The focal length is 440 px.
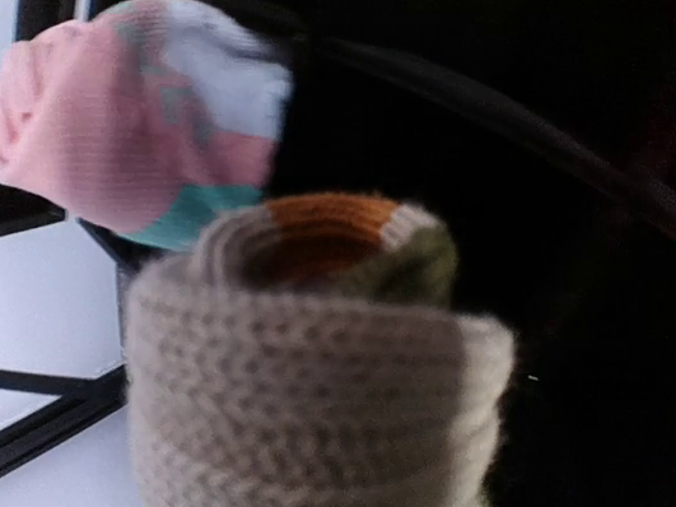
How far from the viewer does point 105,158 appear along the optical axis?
84 millimetres

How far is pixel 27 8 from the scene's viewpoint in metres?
0.103

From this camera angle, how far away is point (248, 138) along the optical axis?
0.354 feet

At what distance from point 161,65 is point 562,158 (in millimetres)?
91

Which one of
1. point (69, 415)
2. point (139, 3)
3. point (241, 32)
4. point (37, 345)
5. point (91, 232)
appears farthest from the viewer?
point (69, 415)

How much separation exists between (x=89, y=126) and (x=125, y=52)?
19 millimetres

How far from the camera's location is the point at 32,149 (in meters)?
0.074

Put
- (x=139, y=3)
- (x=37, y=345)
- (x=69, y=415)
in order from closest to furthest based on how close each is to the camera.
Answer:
1. (x=139, y=3)
2. (x=37, y=345)
3. (x=69, y=415)

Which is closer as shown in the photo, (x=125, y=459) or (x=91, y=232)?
(x=91, y=232)

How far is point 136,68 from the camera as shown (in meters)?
0.086

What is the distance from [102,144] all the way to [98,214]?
0.063 ft

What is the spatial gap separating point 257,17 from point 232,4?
0.011 meters

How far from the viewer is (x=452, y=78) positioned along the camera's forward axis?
0.274 ft

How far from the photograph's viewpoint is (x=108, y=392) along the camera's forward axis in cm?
38.8

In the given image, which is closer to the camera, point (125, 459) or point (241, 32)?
point (241, 32)

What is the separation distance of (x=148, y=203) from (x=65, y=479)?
373 mm

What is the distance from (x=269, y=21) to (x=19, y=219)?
0.120 metres

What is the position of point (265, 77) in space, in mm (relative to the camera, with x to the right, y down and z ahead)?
(-19, -47, 109)

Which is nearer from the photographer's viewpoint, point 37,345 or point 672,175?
point 672,175

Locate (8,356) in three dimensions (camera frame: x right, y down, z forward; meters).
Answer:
(-0.273, 0.089, 0.286)

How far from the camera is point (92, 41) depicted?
7.6 centimetres

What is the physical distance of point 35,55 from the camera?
0.254 ft

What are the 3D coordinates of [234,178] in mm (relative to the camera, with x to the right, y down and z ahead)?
(-26, -19, 107)
